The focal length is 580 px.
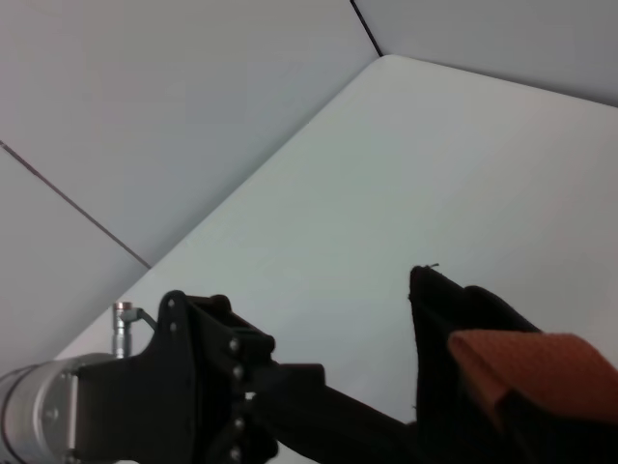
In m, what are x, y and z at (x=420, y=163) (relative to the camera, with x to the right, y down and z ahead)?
(0.101, -0.067, 0.563)

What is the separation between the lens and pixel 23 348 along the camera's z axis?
0.690 m

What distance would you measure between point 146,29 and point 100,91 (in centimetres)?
8.1

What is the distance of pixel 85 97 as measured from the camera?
61.6cm

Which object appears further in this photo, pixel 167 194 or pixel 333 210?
pixel 167 194

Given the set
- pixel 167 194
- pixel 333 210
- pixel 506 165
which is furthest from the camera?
pixel 167 194

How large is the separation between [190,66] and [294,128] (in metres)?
0.161

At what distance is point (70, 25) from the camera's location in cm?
58.2

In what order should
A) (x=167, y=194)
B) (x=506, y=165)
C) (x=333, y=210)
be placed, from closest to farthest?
(x=506, y=165)
(x=333, y=210)
(x=167, y=194)

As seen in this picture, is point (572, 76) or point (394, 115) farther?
point (394, 115)

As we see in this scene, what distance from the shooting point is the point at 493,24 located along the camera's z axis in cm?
53.1

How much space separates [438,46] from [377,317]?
332 millimetres

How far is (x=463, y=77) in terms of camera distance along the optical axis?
0.616 m

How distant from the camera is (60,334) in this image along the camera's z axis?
70.8 cm

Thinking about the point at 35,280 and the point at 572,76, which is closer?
the point at 572,76

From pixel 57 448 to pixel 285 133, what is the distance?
1.780ft

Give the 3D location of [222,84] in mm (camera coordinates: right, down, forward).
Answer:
(-109, -175, 691)

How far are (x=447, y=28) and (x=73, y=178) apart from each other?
42.6 cm

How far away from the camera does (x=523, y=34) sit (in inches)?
19.94

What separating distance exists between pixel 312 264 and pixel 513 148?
207 mm

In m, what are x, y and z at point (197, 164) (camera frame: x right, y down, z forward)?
(-0.144, -0.084, 0.714)

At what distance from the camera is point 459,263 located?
1.515ft

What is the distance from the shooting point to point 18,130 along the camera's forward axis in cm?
59.5
